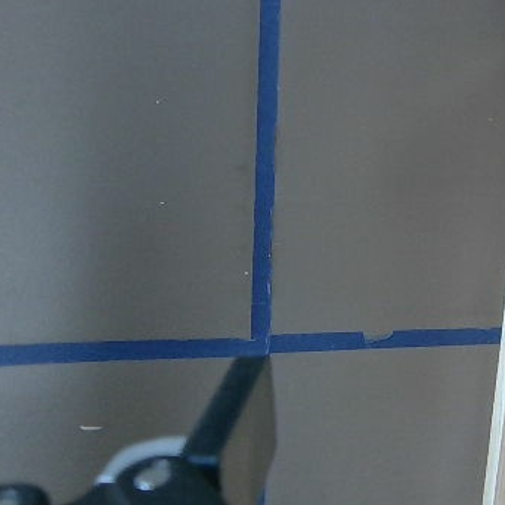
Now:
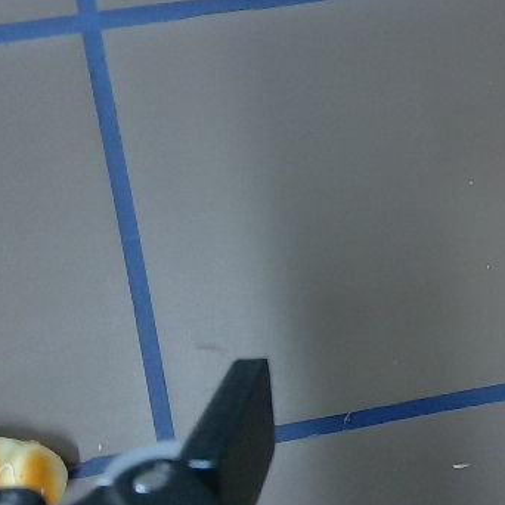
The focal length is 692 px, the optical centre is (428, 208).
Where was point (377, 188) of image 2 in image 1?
[38, 85]
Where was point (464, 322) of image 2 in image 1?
[124, 262]
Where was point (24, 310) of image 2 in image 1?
out of view
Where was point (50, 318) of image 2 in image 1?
out of view
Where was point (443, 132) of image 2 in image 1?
[134, 37]
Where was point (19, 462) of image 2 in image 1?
out of view
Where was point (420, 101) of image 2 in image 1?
out of view
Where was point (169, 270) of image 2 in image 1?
out of view
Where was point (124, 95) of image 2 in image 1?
out of view
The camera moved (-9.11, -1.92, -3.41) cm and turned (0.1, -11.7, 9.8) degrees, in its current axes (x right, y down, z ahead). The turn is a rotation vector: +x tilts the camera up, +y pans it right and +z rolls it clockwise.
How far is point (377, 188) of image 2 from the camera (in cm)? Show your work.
Match in image 1: (38, 85)
Lens distortion: small
Corrected for the turn = (38, 85) rotated by (-0.1, 11.7, -9.8) degrees = (193, 148)
Parallax in x = 193 − 377 = -184 px
Pixels from centre = 193 − 428 = -235 px
Depth = (focal length × move right − pixels from centre × move ahead) / parallax = (692 × (-9.11) − (-235) × (-3.41)) / (-184) = (-6304.12 − 801.35) / (-184) = -7105.47 / (-184) = 38.6 cm
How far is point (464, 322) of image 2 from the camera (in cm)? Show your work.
Match in image 1: (124, 262)
Lens distortion: small
Corrected for the turn = (124, 262) rotated by (-0.1, 11.7, -9.8) degrees = (293, 296)
Parallax in x = 293 − 464 = -171 px
Pixels from centre = 293 − 428 = -135 px
Depth = (focal length × move right − pixels from centre × move ahead) / parallax = (692 × (-9.11) − (-135) × (-3.41)) / (-171) = (-6304.12 − 460.35) / (-171) = -6764.47 / (-171) = 39.6 cm
